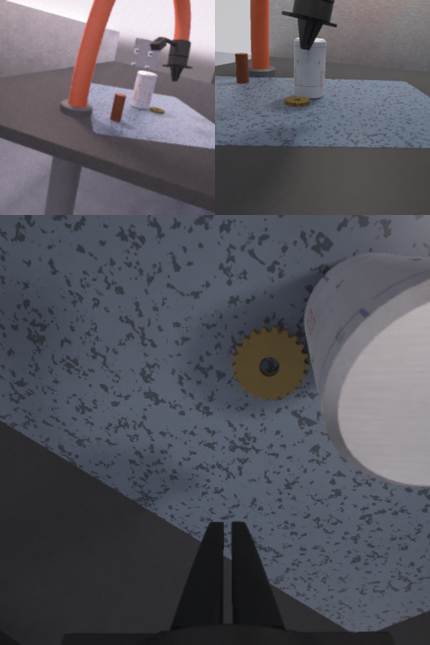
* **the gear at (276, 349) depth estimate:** 19.6 cm.
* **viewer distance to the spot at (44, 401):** 26.6 cm.
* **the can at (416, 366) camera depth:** 7.8 cm.
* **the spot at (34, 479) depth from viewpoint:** 32.2 cm.
